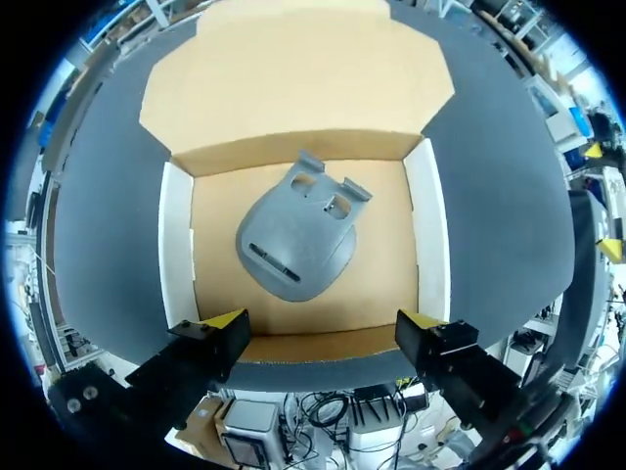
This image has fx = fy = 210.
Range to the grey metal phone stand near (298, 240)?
Around 146 mm.
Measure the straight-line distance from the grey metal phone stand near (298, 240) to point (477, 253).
Around 175 mm.
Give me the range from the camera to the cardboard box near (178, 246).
Around 147 mm.
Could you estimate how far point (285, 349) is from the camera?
Around 139 mm.
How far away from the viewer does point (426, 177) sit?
Around 144 mm.
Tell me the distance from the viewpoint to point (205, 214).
Around 159 mm.
